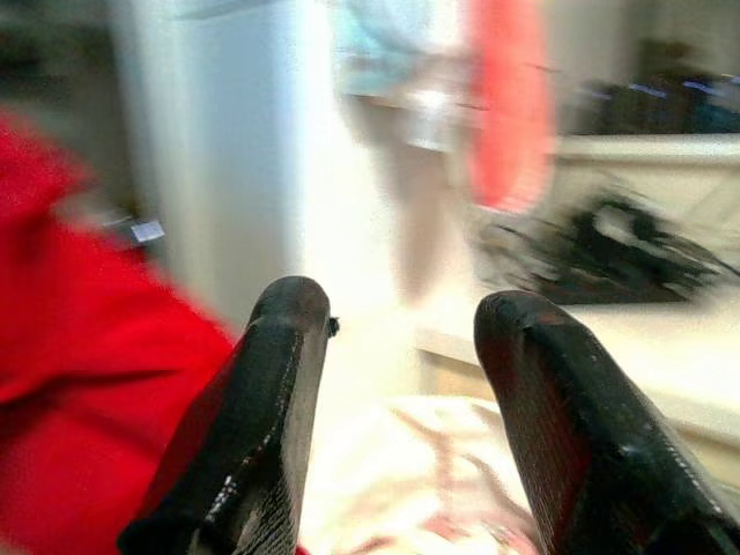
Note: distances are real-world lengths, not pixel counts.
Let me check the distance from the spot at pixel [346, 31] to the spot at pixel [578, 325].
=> around 39.2 centimetres
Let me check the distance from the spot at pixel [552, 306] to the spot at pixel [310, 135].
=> around 34.1 centimetres
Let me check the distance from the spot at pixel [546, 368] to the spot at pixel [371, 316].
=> around 44.5 centimetres
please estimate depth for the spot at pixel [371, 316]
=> around 51.2 centimetres
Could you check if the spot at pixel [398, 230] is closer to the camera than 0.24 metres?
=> no
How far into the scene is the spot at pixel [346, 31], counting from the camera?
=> around 40.1 centimetres
